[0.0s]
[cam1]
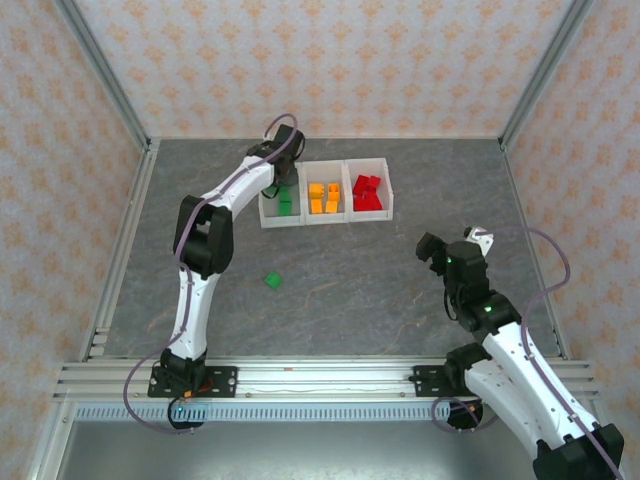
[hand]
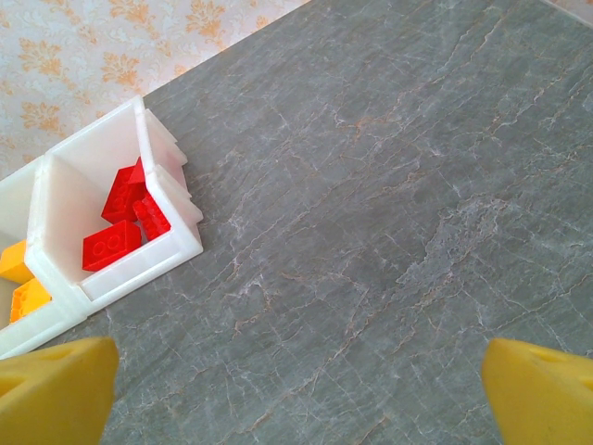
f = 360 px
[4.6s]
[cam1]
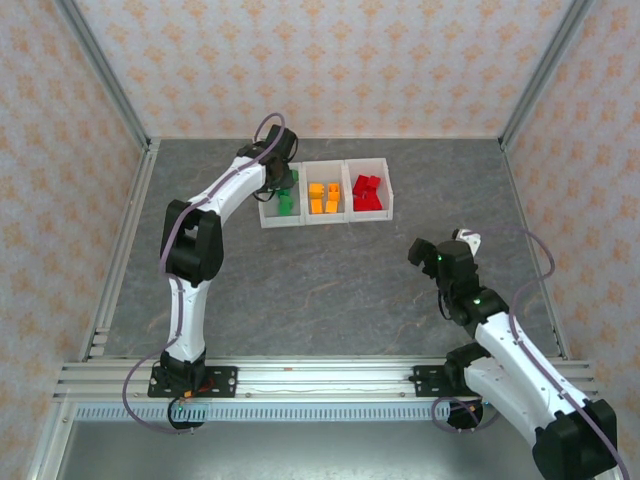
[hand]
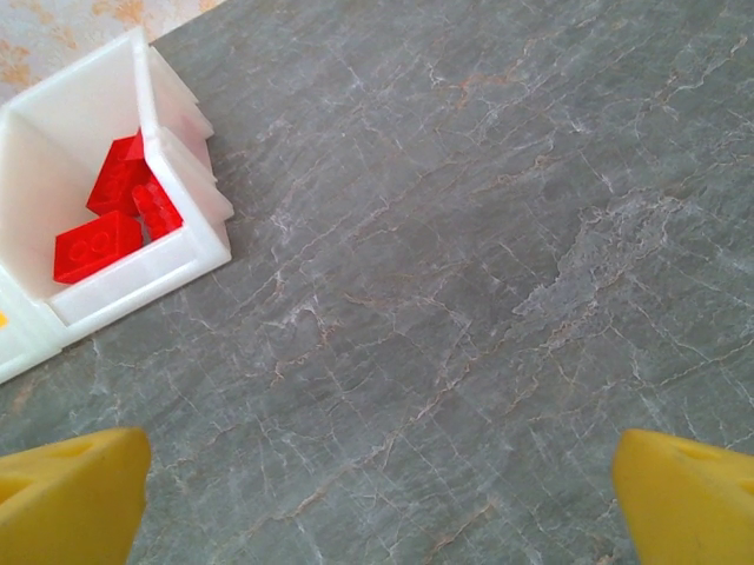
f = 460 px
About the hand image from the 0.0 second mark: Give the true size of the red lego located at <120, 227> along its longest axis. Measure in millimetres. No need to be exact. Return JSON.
{"value_mm": 55}

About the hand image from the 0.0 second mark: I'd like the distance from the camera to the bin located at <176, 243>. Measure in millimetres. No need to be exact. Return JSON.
{"value_mm": 300}

